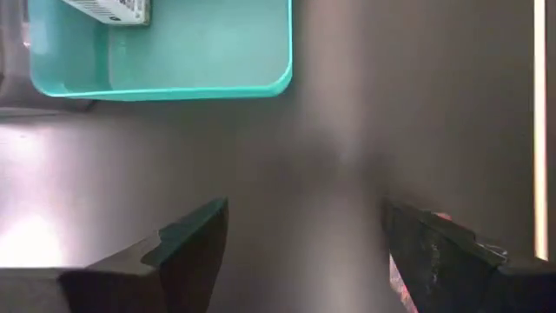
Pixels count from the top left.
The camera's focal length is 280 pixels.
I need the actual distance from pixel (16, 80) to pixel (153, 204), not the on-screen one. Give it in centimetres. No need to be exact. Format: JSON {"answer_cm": 14}
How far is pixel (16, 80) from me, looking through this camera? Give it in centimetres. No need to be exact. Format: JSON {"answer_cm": 19}
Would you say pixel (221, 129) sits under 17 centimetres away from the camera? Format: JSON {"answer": false}
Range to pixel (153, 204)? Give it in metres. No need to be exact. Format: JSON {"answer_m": 0.26}
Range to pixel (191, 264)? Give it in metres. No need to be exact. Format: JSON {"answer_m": 0.07}
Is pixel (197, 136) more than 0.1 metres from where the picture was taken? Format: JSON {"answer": true}
